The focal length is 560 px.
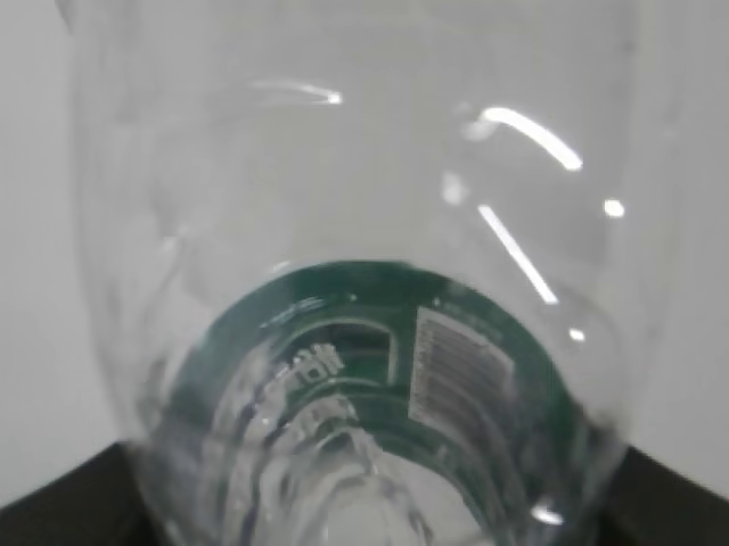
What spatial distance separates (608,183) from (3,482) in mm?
347

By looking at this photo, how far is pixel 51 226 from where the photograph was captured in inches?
12.57

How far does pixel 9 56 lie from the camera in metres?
0.356

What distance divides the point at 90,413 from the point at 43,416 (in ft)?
0.094

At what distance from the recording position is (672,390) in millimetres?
340

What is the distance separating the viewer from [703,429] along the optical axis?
335mm

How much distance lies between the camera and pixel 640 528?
0.060 m

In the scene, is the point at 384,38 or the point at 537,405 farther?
the point at 384,38

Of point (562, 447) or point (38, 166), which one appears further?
point (38, 166)

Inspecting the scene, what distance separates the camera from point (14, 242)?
28.8 centimetres

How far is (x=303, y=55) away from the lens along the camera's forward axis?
0.366 m

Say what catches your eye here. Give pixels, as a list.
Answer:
- bottle [353, 296]

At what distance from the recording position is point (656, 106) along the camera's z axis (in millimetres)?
353

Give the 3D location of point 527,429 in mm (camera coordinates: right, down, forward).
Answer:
(26, 29, 93)

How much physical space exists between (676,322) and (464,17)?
0.760 ft

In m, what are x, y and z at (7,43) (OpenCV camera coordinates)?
(-0.231, -0.134, 0.360)

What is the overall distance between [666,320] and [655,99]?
138 millimetres

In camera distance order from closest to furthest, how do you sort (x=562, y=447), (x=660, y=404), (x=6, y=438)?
(x=562, y=447)
(x=6, y=438)
(x=660, y=404)
